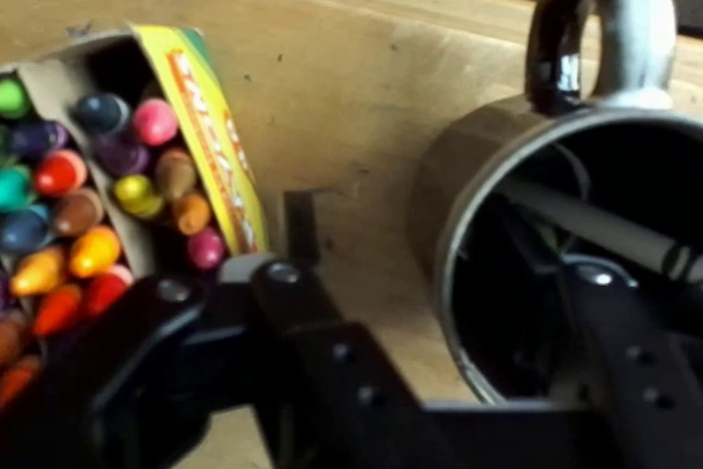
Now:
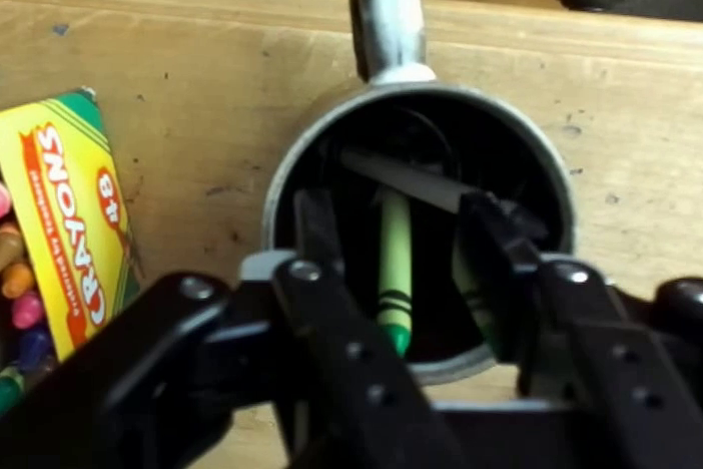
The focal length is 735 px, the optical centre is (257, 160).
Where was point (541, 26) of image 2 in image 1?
[692, 57]
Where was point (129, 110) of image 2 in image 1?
[232, 91]
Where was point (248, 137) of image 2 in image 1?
[360, 137]
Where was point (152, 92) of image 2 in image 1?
[261, 74]
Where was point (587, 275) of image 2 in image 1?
on the gripper
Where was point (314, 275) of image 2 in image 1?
on the gripper
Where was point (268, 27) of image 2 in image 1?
[401, 19]
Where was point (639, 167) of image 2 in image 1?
out of view
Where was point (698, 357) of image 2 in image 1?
on the gripper
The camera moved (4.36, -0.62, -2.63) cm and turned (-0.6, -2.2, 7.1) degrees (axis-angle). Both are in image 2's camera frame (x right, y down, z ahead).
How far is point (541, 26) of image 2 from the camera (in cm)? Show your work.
Same point in image 1: (692, 57)
Lens distortion: small
With the camera's turn undone = (692, 57) rotated by (0.6, 2.2, -7.1) degrees = (715, -10)
Shift in x = 715 - 541 = 174 px
Pixels from centre = 715 - 257 = 458 px
Depth = (focal length * move right - pixels from centre * move ahead) / shift = (735 * 4.36 - 458 * (-2.63)) / 174 = (3204.6 - (-1204.54)) / 174 = 4409.14 / 174 = 25.3 cm
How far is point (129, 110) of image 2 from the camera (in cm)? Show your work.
Same point in image 1: (232, 91)
Lens distortion: small
With the camera's turn undone = (232, 91) rotated by (0.6, 2.2, -7.1) degrees = (251, 85)
Shift in x = 251 - 129 = 122 px
Pixels from centre = 251 - 257 = -6 px
Depth = (focal length * move right - pixels from centre * move ahead) / shift = (735 * 4.36 - (-6) * (-2.63)) / 122 = (3204.6 - 15.78) / 122 = 3188.82 / 122 = 26.1 cm
